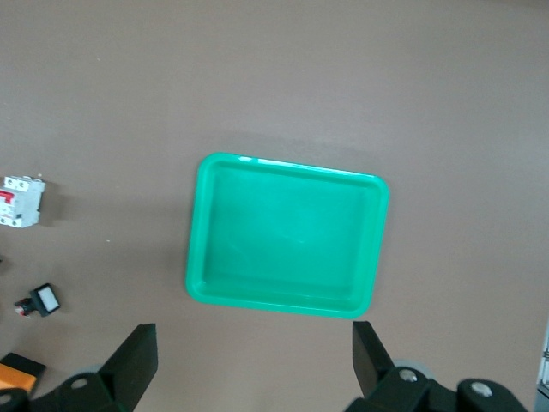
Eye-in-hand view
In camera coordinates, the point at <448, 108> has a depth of twenty-three inches.
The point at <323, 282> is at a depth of twenty-four inches.
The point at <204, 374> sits twenty-five inches from the camera.
